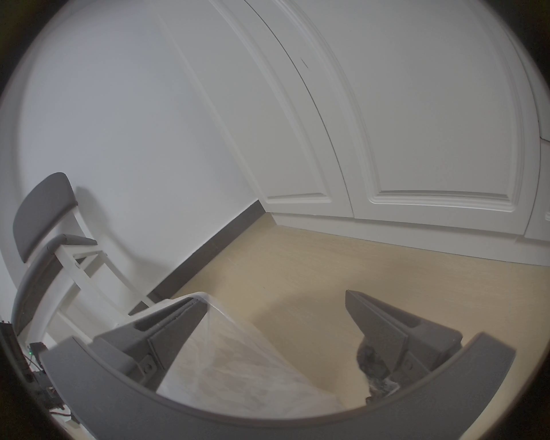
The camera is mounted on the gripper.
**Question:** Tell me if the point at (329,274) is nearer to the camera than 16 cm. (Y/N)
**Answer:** N

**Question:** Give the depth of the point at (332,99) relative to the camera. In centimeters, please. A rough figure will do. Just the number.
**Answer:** 20

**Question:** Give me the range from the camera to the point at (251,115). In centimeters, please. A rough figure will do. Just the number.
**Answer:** 35

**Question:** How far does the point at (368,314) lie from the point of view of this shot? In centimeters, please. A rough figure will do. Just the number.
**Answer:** 6

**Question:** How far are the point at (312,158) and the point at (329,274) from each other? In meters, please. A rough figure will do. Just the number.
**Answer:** 0.29

